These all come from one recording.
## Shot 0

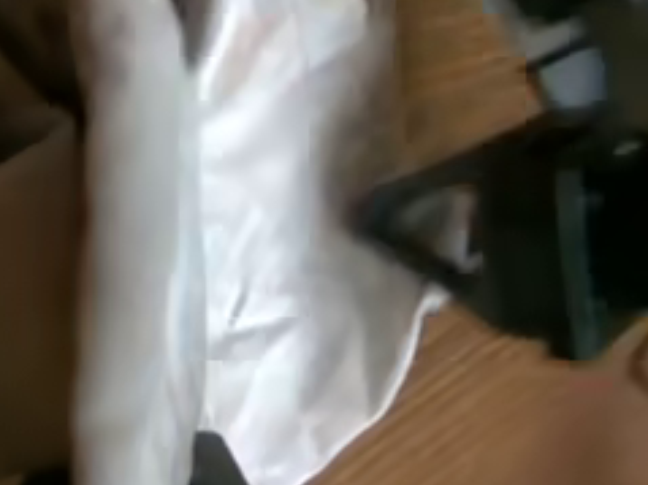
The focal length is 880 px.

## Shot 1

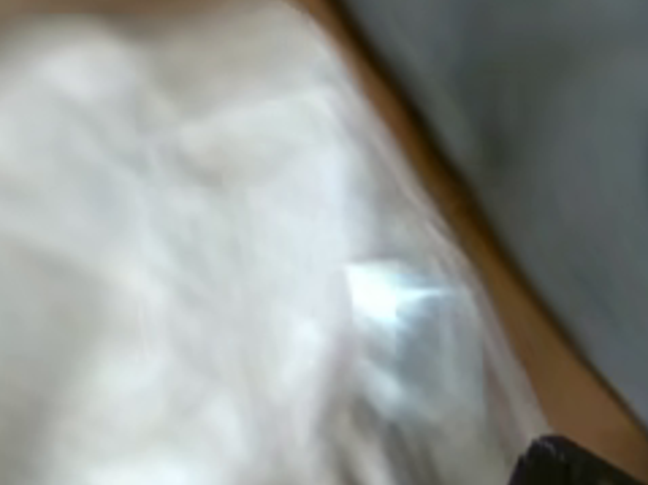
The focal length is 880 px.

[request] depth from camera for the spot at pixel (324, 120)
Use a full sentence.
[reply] From the viewpoint of this photo, the spot at pixel (324, 120) is 0.294m away.
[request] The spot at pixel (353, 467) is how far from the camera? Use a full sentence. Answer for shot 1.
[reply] Measured from the camera, the spot at pixel (353, 467) is 0.318m away.
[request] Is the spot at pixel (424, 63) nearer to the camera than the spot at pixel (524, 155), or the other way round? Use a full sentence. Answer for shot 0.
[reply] Looking at the spot at pixel (524, 155) and the spot at pixel (424, 63), what sits nearer the lens is the spot at pixel (524, 155).
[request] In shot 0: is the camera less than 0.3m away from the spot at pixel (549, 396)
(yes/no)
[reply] No.
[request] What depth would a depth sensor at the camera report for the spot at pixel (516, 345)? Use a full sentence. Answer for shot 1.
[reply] The spot at pixel (516, 345) sits 0.368m from the camera.
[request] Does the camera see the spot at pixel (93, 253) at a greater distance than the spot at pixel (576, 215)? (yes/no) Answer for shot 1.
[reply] No.
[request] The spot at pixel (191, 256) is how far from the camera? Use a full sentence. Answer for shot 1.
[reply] From where the picture was taken, the spot at pixel (191, 256) is about 0.268m away.
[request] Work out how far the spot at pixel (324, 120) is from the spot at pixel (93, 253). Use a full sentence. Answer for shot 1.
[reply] In the real scene, the spot at pixel (324, 120) and the spot at pixel (93, 253) are separated by 0.092m, point to point.
